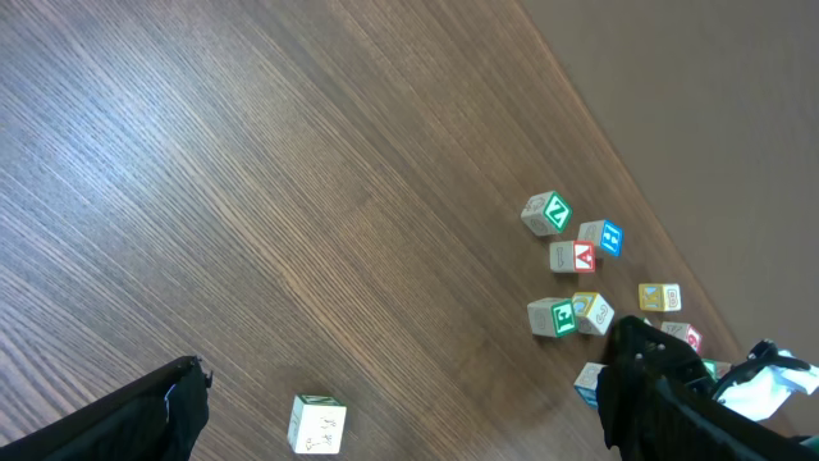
(1) Hey, is the pale cube located at 593,309 more than 20cm away from the gripper's fingertips if you measure in a straight line? (Y/N)
Solution: Y
(2) In the photo, does the green-faced cube located at 553,322 need to be moved right or left to come in line with the stationary gripper?
Solution: Left
